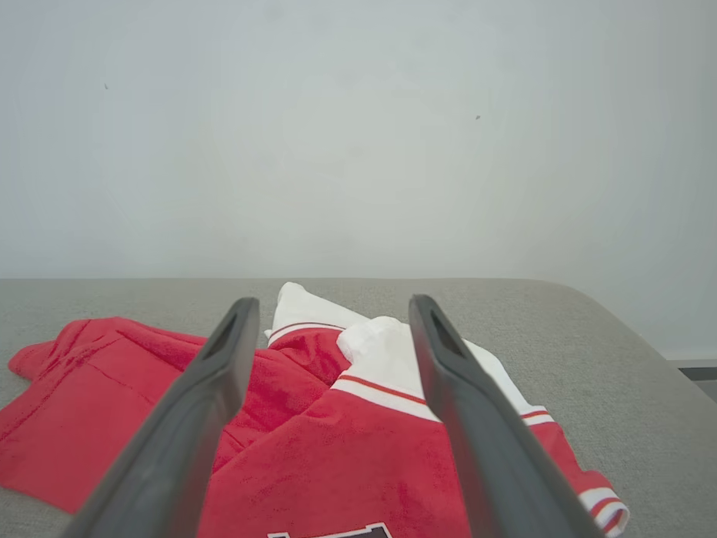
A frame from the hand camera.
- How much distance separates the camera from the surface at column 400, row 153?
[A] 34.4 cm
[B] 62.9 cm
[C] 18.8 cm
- B
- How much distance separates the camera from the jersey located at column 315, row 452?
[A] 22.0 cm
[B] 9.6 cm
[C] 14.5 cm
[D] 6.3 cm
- A
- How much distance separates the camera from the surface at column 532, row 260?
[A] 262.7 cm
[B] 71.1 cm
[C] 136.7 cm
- B
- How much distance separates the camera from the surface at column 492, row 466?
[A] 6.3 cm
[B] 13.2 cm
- A
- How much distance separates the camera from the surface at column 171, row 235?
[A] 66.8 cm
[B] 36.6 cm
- A
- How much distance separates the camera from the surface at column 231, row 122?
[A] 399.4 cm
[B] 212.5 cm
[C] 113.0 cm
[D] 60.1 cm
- D
